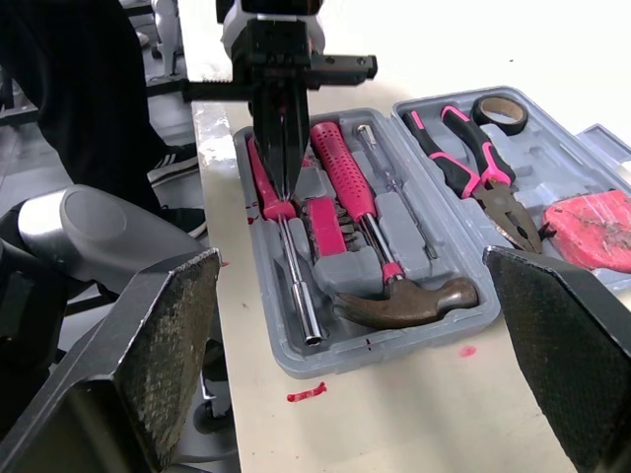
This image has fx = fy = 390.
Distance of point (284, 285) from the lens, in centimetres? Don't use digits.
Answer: Twenty-one centimetres
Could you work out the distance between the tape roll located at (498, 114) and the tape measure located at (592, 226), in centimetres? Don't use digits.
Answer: Twelve centimetres
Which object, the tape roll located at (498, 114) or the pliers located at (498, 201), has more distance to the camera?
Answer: The tape roll
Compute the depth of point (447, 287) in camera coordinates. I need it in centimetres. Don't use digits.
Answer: Twenty centimetres
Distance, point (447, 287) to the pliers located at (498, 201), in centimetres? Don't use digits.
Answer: Eight centimetres
